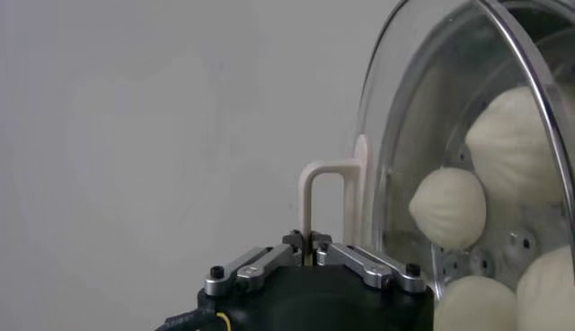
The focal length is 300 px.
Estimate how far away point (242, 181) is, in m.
0.52
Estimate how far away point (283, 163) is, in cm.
51.5
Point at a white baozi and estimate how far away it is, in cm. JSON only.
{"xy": [447, 210], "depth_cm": 26.3}
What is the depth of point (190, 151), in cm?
51.4
